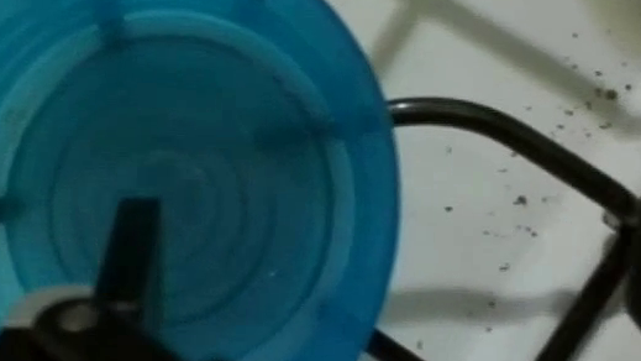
Question: Check if pixel column 246, row 244 is closer to camera than pixel column 625, row 334. Write 1 for yes and 0 for no.
Answer: 1

Question: Tell me the distance from the camera to pixel column 609, row 114. I need it in millimeters.
Answer: 263

Question: Range to pixel column 608, row 66? I need it in millimeters.
Answer: 264

Question: Estimate the distance between the camera and pixel column 519, row 72. I need it in millimeters.
Answer: 267

Question: distance camera pixel column 395, row 33
I need it in millimeters.
Answer: 271

Question: If I'm looking through this camera, how far away is pixel column 555, row 127? I need it in millimeters.
Answer: 265

